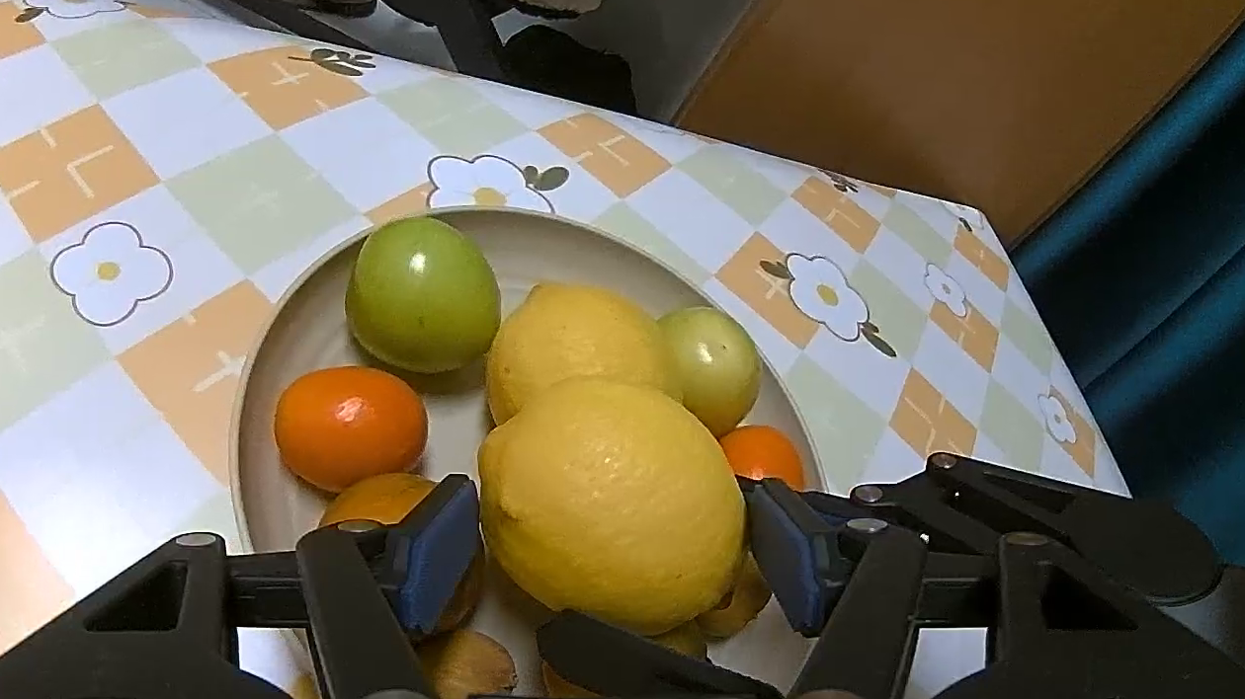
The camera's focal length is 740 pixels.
Test: the large yellow lemon at (609, 498) width greater than 0.04 meters? (Y/N)
Y
closer to camera: the bright green round fruit at (422, 302) or the plate?
The bright green round fruit
Straight-line distance, the large yellow lemon at (609, 498) to the plate at (532, 249) (meters)?
0.143 meters
